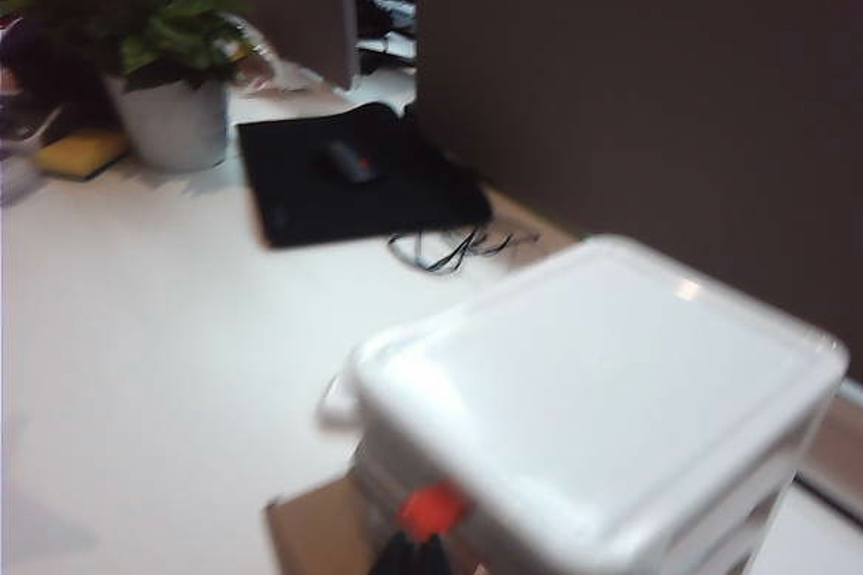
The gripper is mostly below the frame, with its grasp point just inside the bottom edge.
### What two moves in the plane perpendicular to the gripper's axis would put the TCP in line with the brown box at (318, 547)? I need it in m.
0.083 m to the left, then 0.223 m down

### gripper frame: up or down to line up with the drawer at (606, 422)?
down

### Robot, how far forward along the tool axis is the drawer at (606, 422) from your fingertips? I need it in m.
~0.120 m

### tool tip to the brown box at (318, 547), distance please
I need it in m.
~0.297 m

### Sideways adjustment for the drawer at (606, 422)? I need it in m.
0.051 m to the right

